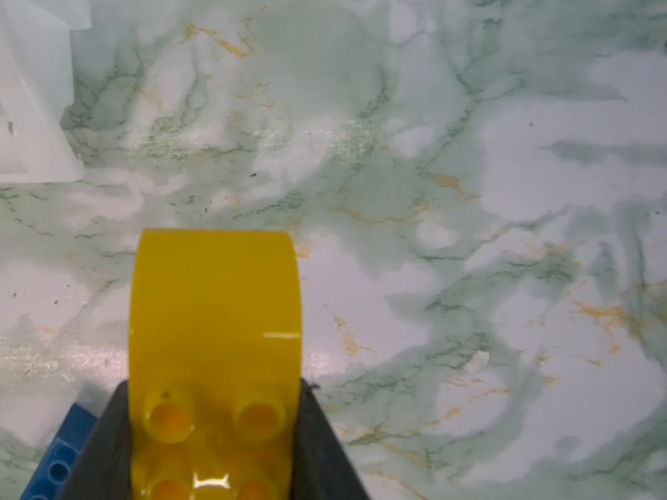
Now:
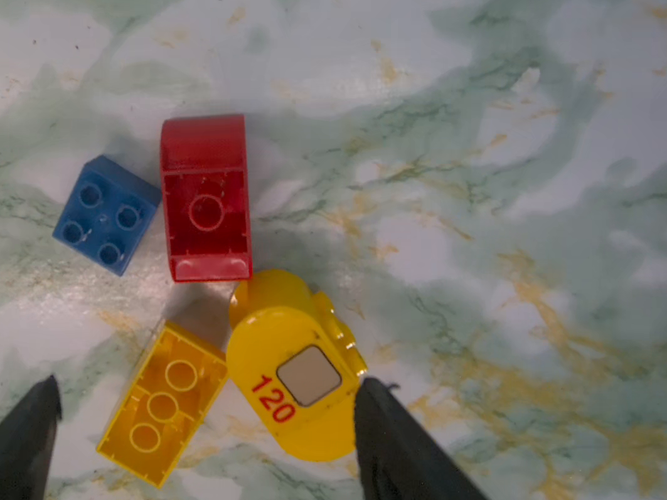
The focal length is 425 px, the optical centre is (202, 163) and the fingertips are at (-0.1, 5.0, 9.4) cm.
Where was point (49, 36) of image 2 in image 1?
[29, 290]
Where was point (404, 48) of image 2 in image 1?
[365, 326]
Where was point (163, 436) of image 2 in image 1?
out of view
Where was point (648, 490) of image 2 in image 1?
out of view
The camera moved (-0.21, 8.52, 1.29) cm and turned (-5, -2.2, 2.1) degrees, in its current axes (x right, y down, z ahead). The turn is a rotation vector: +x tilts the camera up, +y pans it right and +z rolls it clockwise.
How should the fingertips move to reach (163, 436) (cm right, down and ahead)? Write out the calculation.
Match in image 1: out of view, so can't triangulate
Depth ≈ 17.5 cm
Right of the camera ≈ -1.6 cm
Down from the camera ≈ 10.6 cm
From the fingertips = (right, down, depth) - fingertips = (-1.6, 10.6, 17.5) - (-0.1, 5.0, 9.4) = (-1.5, 5.6, 8.1) cm
Between the fingers? no
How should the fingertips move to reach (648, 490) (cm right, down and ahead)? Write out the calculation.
Match in image 1: out of view, so can't triangulate
Depth ≈ 18.4 cm
Right of the camera ≈ 19.4 cm
Down from the camera ≈ 13.5 cm
From the fingertips = (right, down, depth) - fingertips = (19.4, 13.5, 18.4) - (-0.1, 5.0, 9.4) = (19.5, 8.5, 9.0) cm
Between the fingers? no
